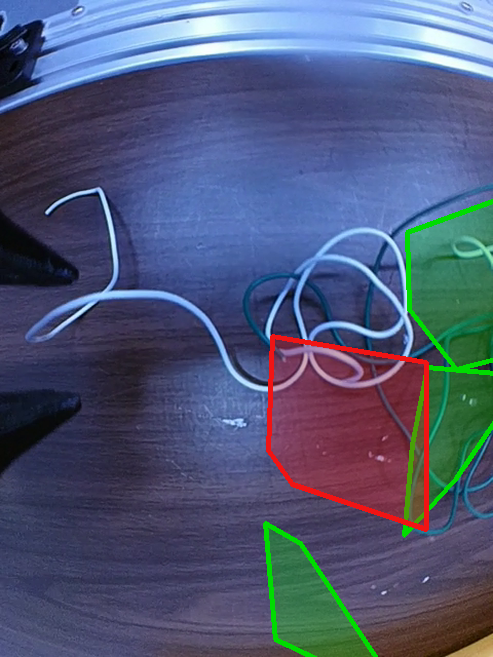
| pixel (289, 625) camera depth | 12.5cm |
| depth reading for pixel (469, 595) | 12.3cm |
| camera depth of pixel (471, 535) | 12.6cm |
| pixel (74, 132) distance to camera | 14.3cm |
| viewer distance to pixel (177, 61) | 14.5cm |
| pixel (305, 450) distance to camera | 13.1cm |
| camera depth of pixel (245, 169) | 13.9cm |
